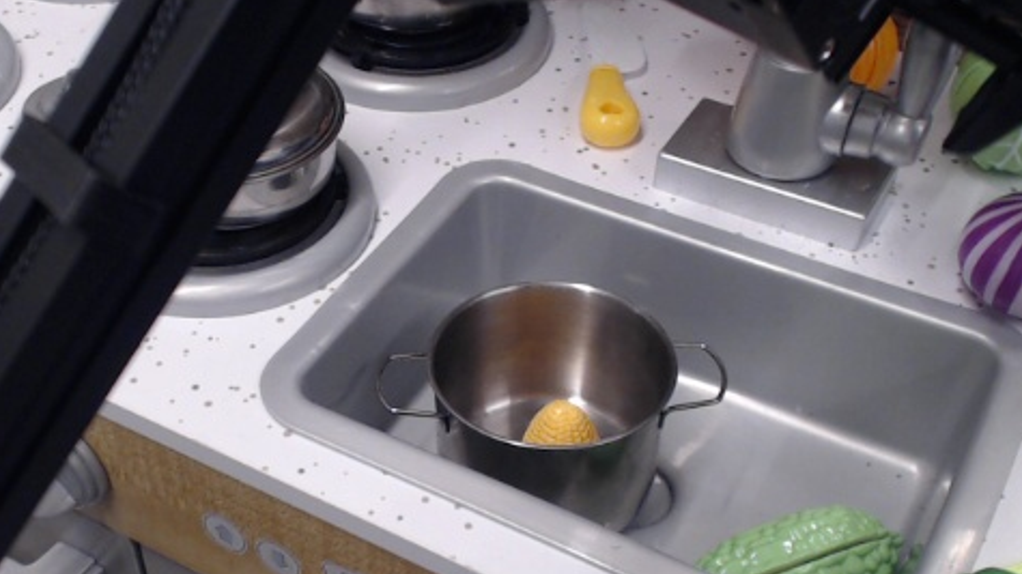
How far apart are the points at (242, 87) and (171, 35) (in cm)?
1.1
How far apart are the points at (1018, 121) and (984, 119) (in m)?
0.012
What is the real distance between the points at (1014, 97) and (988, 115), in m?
0.013
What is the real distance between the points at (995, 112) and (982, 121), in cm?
0.7
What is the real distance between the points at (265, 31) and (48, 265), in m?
0.043
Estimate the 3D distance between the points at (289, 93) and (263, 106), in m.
0.005
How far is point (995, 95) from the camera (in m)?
0.476
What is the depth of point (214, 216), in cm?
18.6
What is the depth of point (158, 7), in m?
0.175
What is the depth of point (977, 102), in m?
0.498
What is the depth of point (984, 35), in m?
0.460
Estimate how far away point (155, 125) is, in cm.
17.0
